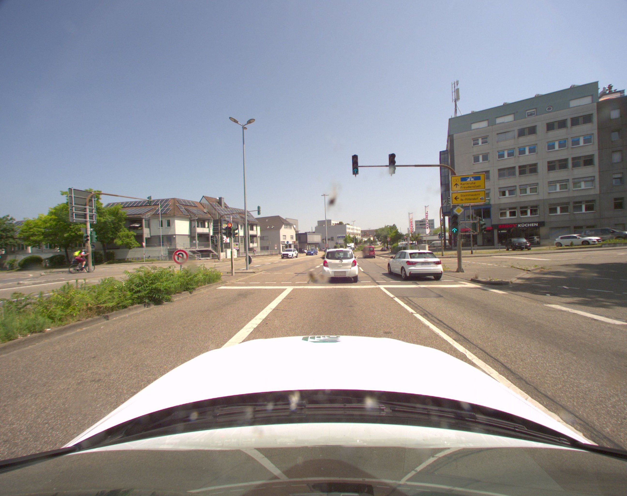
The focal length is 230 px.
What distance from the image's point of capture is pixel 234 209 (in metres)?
59.4

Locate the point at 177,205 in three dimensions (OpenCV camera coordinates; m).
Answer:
(-26.34, -7.70, 44.01)

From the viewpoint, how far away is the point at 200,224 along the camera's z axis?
46641 millimetres

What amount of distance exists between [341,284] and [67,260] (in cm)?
5360

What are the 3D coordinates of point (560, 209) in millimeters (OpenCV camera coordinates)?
(36452, -5522, 35243)

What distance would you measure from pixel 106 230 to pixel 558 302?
48.6m

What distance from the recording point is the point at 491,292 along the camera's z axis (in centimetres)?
762

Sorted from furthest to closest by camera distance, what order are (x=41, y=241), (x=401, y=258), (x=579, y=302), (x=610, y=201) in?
(x=41, y=241) → (x=610, y=201) → (x=401, y=258) → (x=579, y=302)

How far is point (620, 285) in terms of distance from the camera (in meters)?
8.48

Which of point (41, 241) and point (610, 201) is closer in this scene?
point (610, 201)

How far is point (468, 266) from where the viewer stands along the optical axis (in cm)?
1718

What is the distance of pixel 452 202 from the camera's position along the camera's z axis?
13502mm

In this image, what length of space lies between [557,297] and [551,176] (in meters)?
42.0

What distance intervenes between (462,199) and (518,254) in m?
19.3

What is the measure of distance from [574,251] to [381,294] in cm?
3101

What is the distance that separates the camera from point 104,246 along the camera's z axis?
4152 cm

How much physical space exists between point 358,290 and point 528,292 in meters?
5.49

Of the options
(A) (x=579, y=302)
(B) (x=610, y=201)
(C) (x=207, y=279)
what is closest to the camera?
(A) (x=579, y=302)

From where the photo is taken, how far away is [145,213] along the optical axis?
41329 mm

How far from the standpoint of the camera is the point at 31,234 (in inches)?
1411

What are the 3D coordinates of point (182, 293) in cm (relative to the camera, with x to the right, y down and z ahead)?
(-513, 173, 886)

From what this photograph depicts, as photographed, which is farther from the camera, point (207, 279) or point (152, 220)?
point (152, 220)

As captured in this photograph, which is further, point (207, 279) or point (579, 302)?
point (207, 279)
